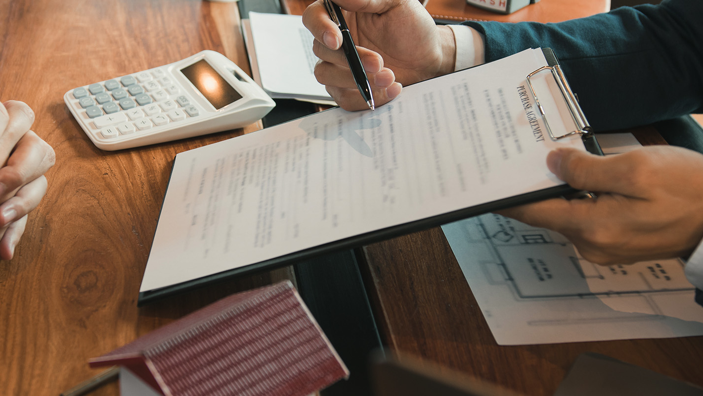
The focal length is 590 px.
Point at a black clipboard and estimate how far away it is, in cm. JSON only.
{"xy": [419, 222], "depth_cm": 35.8}
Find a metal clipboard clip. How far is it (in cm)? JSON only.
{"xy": [567, 101], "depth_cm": 39.6}
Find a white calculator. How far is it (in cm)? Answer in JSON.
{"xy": [168, 102], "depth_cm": 55.4}
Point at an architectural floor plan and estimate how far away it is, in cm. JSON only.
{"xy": [569, 289], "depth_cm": 42.2}
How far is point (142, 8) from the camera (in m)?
0.741
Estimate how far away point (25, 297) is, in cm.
40.1
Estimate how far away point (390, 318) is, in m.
0.400
